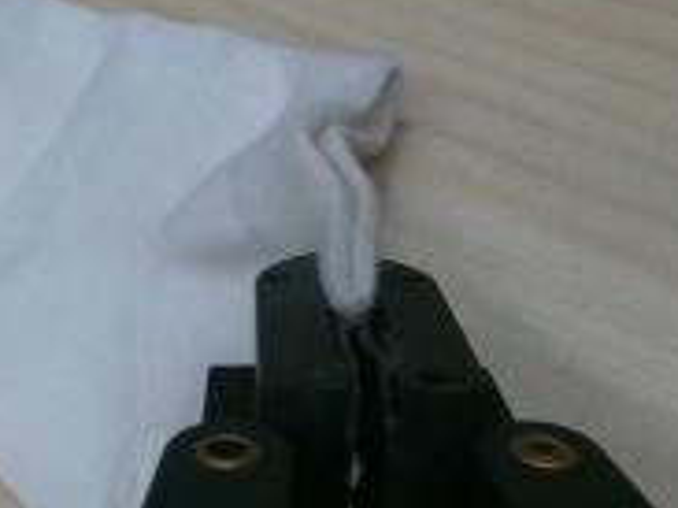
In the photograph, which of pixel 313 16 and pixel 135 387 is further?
pixel 313 16

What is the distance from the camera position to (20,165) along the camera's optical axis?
0.435 ft

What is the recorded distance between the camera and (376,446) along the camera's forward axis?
8.1cm

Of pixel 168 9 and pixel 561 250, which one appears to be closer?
pixel 561 250

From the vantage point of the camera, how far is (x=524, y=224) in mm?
128

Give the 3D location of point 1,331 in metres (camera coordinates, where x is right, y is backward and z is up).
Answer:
(-0.048, -0.110, -0.011)

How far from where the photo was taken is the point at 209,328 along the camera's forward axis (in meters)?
0.102

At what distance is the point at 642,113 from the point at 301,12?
6.2cm

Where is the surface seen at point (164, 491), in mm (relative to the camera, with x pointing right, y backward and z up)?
(-14, -65, -19)

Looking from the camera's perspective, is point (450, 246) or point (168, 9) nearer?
point (450, 246)

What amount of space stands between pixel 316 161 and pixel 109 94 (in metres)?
0.049

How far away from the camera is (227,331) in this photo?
101mm

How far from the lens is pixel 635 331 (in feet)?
0.391

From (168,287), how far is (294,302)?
0.025m

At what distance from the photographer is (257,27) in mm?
151

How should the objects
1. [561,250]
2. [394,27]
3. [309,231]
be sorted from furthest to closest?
1. [394,27]
2. [561,250]
3. [309,231]

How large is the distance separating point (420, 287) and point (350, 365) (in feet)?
0.048

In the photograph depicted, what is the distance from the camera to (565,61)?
14.0 cm

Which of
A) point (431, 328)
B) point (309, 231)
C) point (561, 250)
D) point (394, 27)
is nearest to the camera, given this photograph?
point (431, 328)

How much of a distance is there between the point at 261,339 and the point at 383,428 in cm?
1.5

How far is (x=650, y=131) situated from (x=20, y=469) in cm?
10.6

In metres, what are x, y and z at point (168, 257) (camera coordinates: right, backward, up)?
(-0.024, -0.110, -0.001)

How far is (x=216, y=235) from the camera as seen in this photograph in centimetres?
10.8
